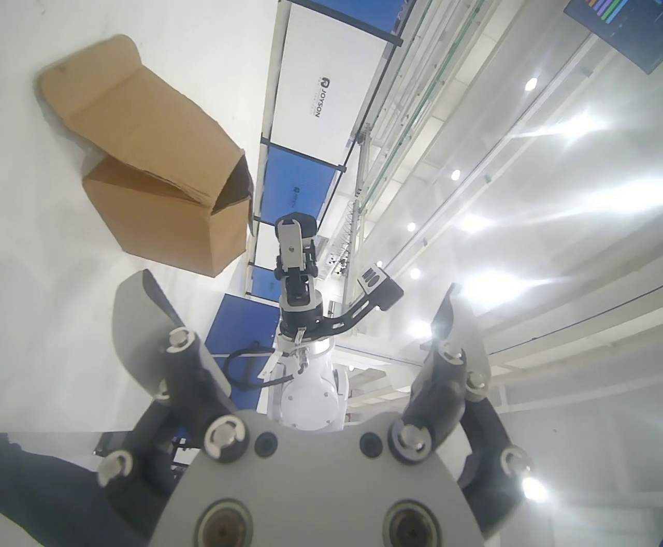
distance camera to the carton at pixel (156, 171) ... 13.8 cm.
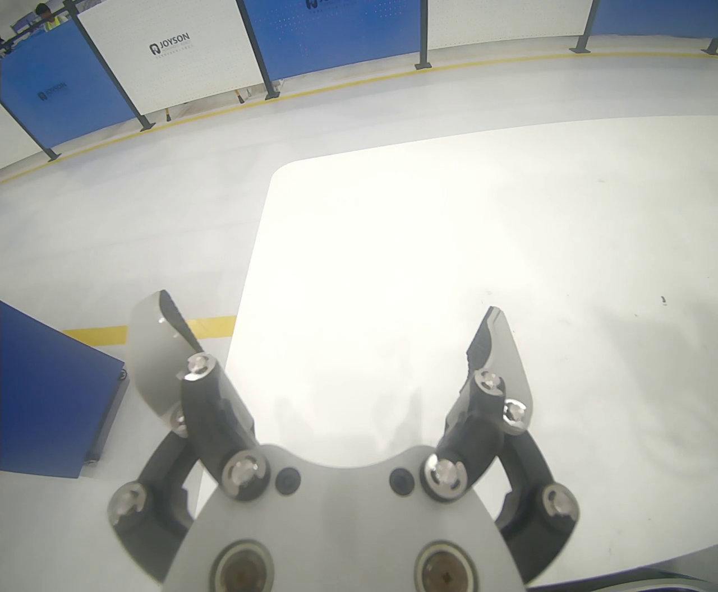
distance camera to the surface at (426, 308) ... 30.2 cm.
